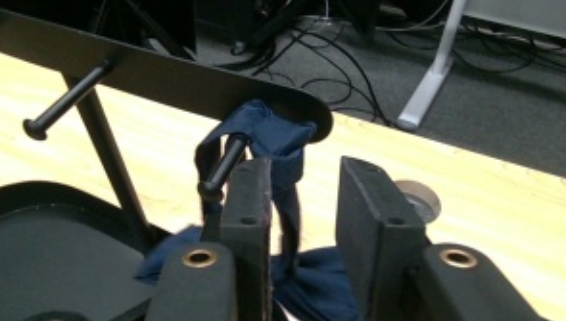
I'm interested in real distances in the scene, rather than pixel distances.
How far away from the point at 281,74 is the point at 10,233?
1.38m

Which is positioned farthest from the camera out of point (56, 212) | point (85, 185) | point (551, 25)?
point (551, 25)

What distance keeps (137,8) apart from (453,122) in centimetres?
113.8

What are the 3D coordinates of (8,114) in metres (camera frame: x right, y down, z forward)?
(-0.294, -0.049, 0.438)

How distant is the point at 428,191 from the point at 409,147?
0.06 meters

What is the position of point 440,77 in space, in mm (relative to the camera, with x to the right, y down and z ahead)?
(567, -297, 1536)

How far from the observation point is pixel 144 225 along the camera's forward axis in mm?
276

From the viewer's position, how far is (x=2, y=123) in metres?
0.43

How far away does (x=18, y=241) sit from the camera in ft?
1.04

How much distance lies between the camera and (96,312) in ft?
0.90

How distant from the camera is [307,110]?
0.14 metres

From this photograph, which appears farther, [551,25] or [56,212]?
[551,25]

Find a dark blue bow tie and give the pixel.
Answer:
[321, 289]

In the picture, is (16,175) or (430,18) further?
(430,18)

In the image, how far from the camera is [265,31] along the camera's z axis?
5.379ft

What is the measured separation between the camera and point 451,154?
0.39 metres

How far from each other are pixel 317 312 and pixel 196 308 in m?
0.14

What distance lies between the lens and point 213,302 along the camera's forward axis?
0.194 ft
